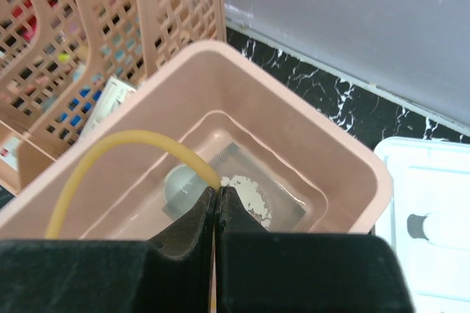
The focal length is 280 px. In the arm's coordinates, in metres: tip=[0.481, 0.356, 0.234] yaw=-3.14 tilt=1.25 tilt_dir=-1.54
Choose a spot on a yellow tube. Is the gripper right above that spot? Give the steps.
Yellow tube: pixel (61, 207)
Spot straight below the gripper: (236, 234)
Error right in the picture ≈ -0.142 m
Error up in the picture ≈ 0.012 m
Picture right, in the arm's axes = (cos(yaw), sin(yaw)) = (cos(-3.14), sin(-3.14)) = (-1.000, -0.002)
Picture up, in the arm's axes = (-sin(yaw), cos(yaw)) = (0.002, -1.000)
Move = error right * picture right + error up * picture up = -0.142 * (-1.000, -0.002) + 0.012 * (0.002, -1.000) = (0.142, -0.012) m
New position = tip + move = (0.481, 0.356) + (0.142, -0.012) = (0.623, 0.344) m
Distance to move = sqrt(0.142^2 + (-0.012)^2) = 0.143 m
Lined up (within 0.02 m)? 0.143 >= 0.02, so no
